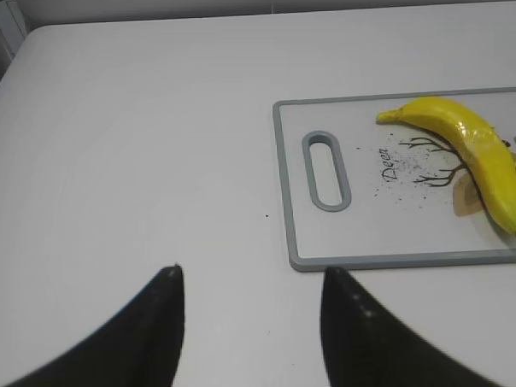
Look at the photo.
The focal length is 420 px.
The banana at (488, 159) is positioned to the gripper's right.
The approach depth from the fingertips to the banana at (488, 159) is about 28.3 centimeters.
